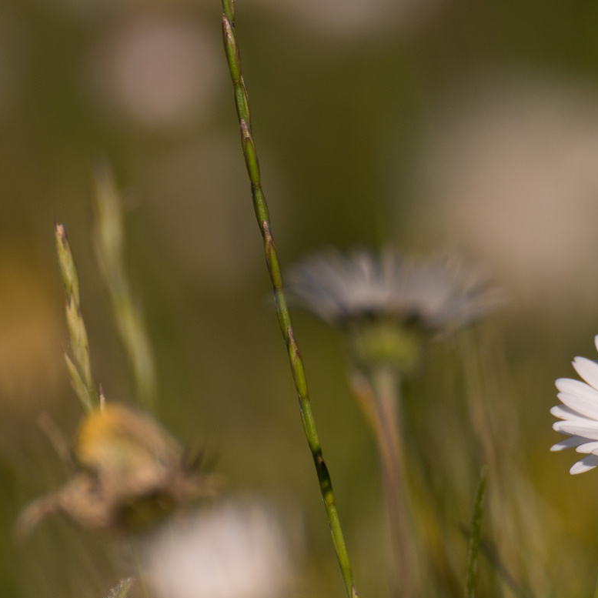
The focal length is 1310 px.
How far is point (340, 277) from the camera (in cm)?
15.5
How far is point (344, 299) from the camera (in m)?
0.15
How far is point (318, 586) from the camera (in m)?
0.18
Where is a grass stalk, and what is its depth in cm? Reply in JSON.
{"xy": [123, 289], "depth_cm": 14.3}
